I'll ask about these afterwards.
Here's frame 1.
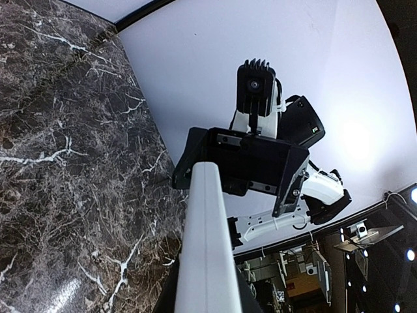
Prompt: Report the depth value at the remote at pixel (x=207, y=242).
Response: Roughly 68 millimeters.

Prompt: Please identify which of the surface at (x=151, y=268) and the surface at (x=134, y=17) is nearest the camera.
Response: the surface at (x=151, y=268)

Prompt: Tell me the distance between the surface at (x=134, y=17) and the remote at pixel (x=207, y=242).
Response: Close to 843 millimeters.

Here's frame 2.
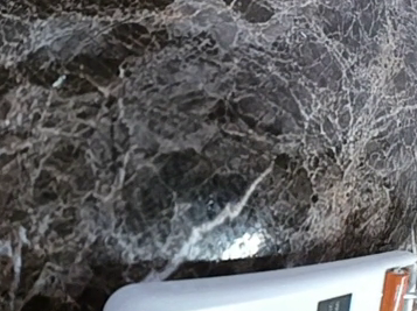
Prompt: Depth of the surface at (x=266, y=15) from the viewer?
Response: 129 millimeters.

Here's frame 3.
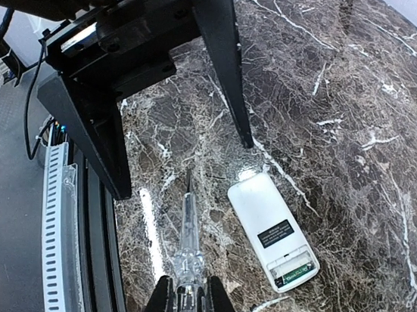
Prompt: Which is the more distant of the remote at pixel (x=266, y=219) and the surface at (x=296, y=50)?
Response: It's the surface at (x=296, y=50).

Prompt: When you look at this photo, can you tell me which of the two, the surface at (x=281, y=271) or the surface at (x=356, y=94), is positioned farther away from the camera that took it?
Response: The surface at (x=356, y=94) is further.

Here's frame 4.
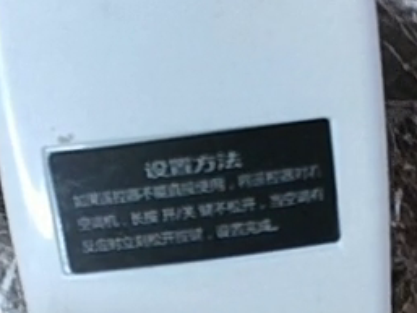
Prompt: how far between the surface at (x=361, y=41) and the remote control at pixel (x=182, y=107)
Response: I get 24 millimeters.

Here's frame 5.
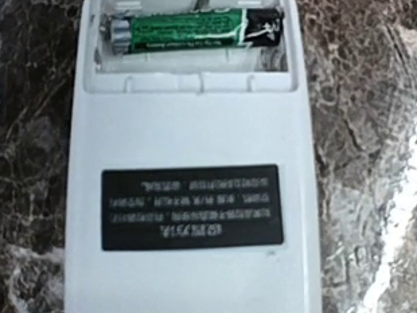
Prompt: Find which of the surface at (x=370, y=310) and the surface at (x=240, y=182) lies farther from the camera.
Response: The farther one is the surface at (x=370, y=310).

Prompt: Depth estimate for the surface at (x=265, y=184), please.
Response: That's 94 millimeters.

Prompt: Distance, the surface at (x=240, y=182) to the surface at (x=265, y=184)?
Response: Straight line: 5 millimeters.

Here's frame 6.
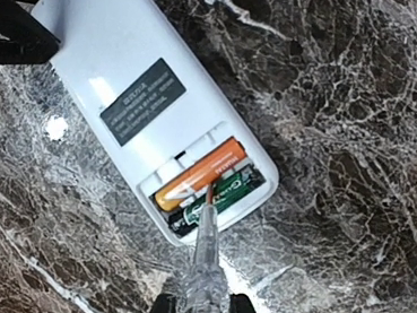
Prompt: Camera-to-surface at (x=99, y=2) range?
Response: Depth: 150 millimeters.

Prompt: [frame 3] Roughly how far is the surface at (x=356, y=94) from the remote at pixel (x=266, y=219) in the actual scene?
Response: It's about 249 millimeters.

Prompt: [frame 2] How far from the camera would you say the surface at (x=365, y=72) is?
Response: The surface at (x=365, y=72) sits about 156 millimeters away.

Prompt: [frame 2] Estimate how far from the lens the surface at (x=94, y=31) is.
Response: 100 millimeters or so.

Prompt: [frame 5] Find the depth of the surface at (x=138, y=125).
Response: It's 96 millimeters away.

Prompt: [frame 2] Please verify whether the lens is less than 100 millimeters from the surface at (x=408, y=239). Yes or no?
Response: No

